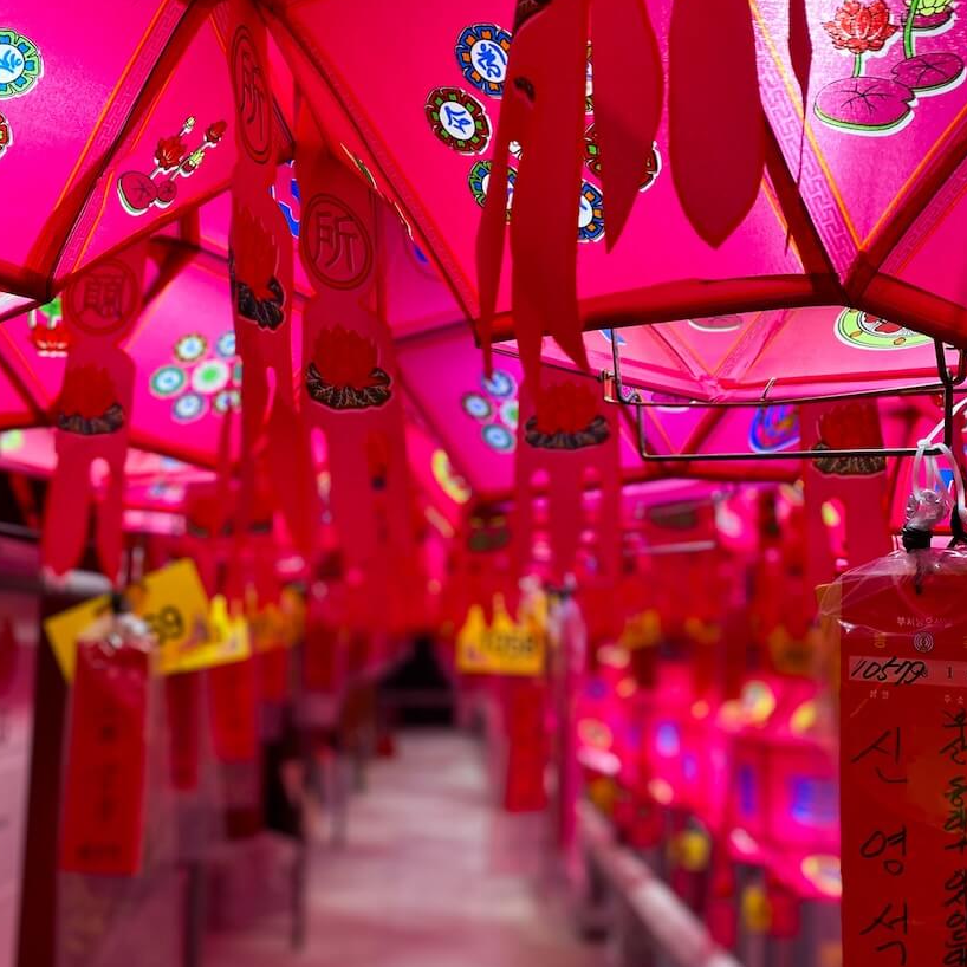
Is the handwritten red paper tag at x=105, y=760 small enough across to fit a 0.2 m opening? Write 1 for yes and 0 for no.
1
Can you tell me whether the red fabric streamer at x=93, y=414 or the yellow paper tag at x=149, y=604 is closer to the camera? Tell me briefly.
The red fabric streamer sits closer.
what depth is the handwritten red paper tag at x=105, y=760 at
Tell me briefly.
Close to 1.27 m.
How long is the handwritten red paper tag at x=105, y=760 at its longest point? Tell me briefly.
I'd guess 0.20 m.
